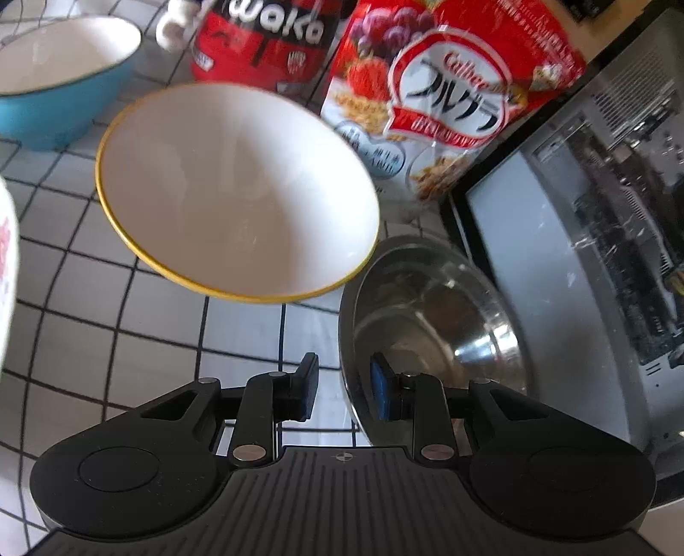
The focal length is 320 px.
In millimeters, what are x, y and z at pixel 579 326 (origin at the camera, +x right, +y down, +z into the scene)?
(183, 33, 197)

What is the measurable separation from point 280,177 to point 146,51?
200 millimetres

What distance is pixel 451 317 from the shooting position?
9.08 inches

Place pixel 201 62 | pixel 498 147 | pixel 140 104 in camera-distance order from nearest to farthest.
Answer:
pixel 140 104 → pixel 201 62 → pixel 498 147

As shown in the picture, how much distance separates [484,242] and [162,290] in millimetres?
290

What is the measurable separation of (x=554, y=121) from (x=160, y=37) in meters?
0.360

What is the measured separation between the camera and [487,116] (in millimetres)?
235

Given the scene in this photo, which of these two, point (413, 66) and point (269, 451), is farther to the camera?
point (413, 66)

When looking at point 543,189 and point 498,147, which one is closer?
point 543,189

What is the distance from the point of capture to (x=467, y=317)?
22.9cm

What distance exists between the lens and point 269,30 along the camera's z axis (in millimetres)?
148

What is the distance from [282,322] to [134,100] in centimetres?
24.0

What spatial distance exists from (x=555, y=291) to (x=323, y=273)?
0.200 meters

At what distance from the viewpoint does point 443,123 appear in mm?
221

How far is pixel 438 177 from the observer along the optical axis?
0.848 ft

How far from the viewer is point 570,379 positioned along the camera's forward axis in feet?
0.627

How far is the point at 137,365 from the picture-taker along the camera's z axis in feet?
0.441

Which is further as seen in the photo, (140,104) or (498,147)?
(498,147)

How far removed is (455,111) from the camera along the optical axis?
22.2 centimetres

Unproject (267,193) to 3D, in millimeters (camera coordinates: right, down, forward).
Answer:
(-48, -58, 199)

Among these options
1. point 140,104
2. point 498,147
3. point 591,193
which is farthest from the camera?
point 498,147

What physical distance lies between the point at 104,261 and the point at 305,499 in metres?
0.171

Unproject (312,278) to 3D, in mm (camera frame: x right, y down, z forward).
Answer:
(-14, -2, 146)
